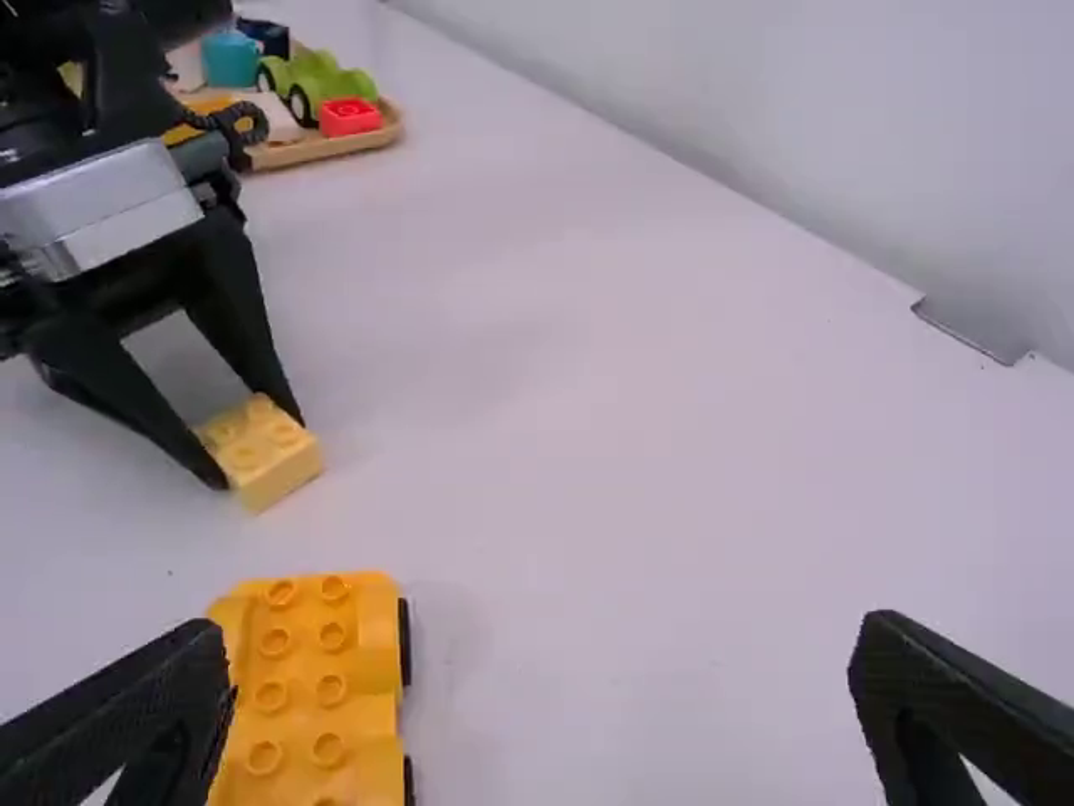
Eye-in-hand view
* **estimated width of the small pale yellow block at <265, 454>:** 31 millimeters
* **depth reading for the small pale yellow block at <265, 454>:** 245 millimeters
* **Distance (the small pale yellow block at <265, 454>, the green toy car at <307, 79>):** 351 millimeters
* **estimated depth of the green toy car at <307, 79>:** 475 millimeters
